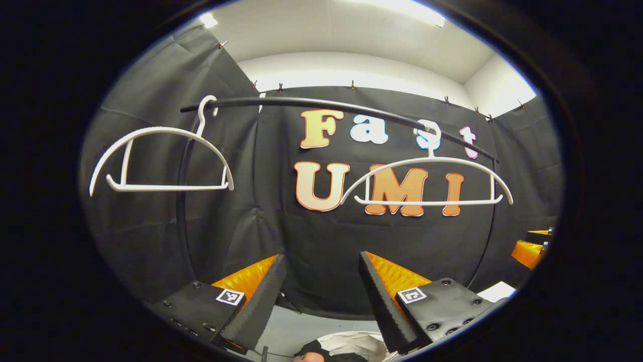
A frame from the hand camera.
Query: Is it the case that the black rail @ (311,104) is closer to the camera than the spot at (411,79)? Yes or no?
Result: Yes.
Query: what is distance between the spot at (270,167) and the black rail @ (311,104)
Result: 834 millimetres.
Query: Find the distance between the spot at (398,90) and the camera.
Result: 946 millimetres.
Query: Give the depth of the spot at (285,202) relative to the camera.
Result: 970 millimetres.
